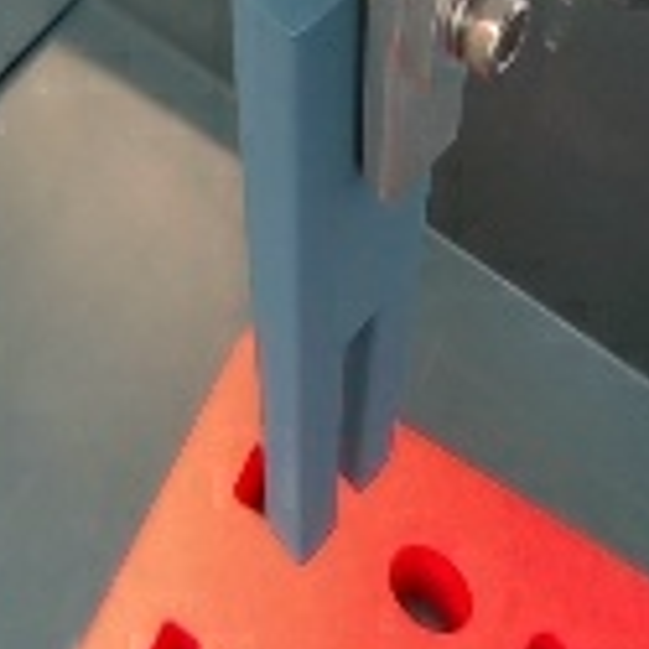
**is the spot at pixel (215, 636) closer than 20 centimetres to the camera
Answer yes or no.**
no

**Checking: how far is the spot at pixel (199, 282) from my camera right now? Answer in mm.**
Its depth is about 475 millimetres.

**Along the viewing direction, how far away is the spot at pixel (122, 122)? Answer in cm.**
Maybe 52.0 centimetres.

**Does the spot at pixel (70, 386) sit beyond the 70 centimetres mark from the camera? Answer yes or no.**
no

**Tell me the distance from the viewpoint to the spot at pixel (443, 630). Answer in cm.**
It's about 38.9 centimetres away.

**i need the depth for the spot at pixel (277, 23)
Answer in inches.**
Somewhere near 4.6 inches.

